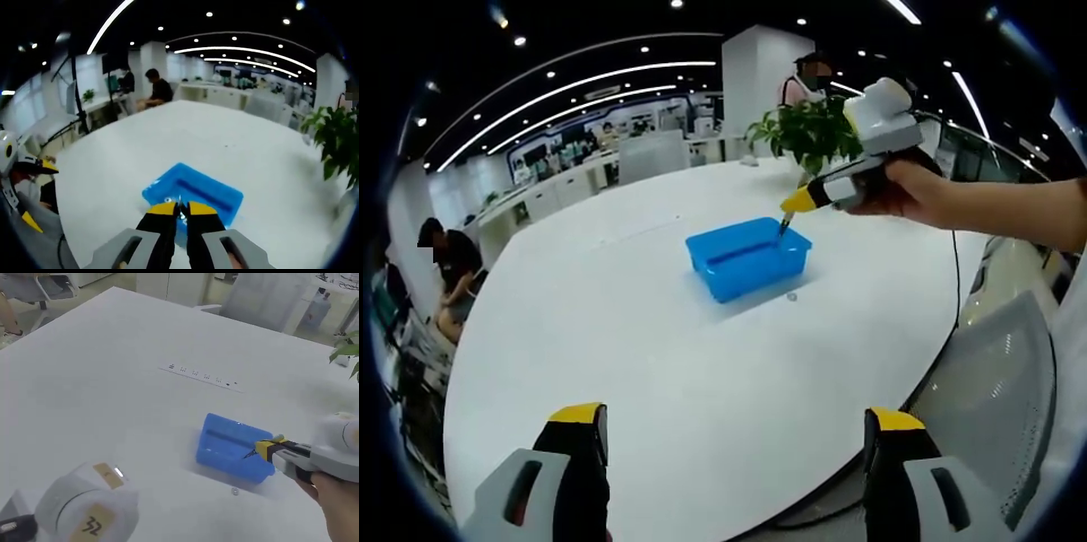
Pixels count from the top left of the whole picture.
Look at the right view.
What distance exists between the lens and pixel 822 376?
0.810 feet

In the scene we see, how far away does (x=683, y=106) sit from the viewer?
405.8 centimetres

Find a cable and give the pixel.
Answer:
(958,285)

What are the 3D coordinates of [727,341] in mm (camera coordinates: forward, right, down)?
(292, -13, 62)

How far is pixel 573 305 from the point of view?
347 mm

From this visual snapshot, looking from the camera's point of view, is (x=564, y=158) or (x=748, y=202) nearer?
(x=748, y=202)

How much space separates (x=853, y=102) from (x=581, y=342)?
445 millimetres

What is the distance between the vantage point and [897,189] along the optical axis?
0.636ft

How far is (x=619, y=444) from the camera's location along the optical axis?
0.19 m

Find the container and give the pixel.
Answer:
(748, 259)

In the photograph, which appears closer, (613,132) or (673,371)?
(673,371)

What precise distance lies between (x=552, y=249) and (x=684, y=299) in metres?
0.49

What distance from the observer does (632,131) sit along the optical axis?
153.32 inches

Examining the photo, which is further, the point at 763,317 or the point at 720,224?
the point at 720,224

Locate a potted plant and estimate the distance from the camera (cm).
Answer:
(810, 127), 53.0 cm

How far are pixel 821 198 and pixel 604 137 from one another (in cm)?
533.6

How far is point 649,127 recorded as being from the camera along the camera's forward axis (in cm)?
401.2

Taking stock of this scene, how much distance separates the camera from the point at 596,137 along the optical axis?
3.49m

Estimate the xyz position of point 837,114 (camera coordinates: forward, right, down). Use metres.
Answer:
(0.517, 0.293, -0.524)

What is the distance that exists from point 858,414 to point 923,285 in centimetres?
30.6
